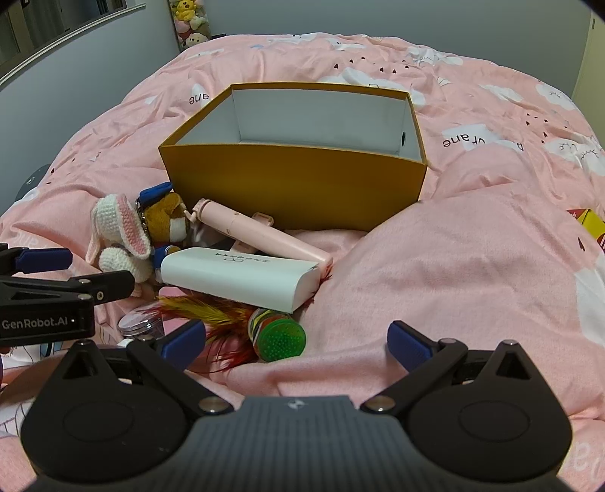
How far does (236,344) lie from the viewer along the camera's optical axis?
237mm

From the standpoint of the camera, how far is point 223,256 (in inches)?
10.65

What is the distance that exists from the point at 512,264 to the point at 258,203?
271 mm

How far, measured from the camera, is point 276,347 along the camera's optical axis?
0.199m

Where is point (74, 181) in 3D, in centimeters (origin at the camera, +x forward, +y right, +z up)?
(29.6, -31.2, 10.4)

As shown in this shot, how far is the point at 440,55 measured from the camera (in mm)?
765

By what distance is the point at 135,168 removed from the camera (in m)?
0.347

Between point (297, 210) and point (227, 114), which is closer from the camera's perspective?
point (297, 210)

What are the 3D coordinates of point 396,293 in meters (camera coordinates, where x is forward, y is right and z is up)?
(0.195, 0.072, -0.027)

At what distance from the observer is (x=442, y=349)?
0.088 metres

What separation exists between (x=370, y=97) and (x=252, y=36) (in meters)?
0.899

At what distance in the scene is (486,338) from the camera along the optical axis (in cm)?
13.8

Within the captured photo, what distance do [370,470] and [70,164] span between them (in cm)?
75.6

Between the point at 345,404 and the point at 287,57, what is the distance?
69.3 centimetres

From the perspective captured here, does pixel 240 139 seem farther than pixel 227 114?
Yes

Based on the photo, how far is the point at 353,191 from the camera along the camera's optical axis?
285mm

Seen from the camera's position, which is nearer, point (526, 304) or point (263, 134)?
point (526, 304)

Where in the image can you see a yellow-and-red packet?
(592, 223)
